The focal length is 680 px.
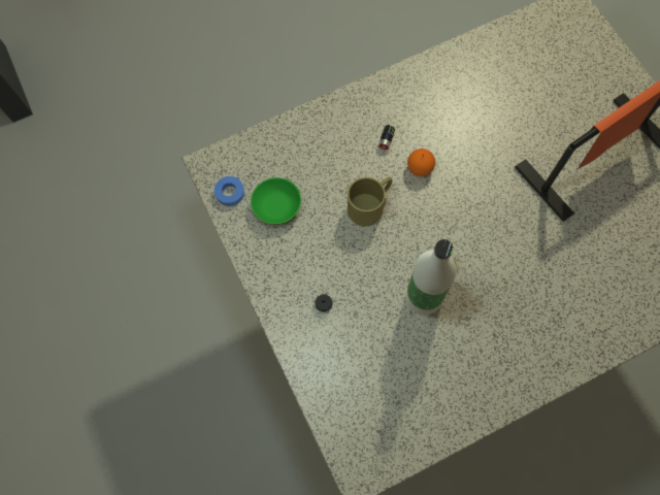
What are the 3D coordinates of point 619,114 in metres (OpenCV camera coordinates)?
(0.559, -0.256, 1.318)

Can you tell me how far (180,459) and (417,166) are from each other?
1188 millimetres

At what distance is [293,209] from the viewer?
1.48m

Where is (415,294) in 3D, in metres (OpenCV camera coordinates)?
(0.164, 0.090, 1.314)

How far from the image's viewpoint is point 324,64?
2527 mm

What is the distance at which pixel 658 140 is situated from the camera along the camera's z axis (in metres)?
1.52

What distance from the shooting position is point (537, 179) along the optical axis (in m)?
1.49

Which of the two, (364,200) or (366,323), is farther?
(364,200)

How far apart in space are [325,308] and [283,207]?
0.25m

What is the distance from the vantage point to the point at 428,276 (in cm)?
121.3

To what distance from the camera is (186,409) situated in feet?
6.91

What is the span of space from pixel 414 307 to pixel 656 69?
1694 millimetres

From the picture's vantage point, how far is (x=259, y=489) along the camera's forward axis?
6.635 feet

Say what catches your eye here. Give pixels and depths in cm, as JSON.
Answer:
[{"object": "mug", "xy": [367, 199], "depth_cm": 149.2}, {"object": "battery", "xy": [387, 137], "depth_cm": 151.8}, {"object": "bowl", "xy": [275, 200], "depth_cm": 149.5}, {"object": "bottle", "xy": [431, 278], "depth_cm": 121.3}]

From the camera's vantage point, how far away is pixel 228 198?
148.2 centimetres

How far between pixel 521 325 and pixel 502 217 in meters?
0.24

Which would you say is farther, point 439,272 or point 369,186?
point 369,186

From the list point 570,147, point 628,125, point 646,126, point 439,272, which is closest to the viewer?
point 439,272
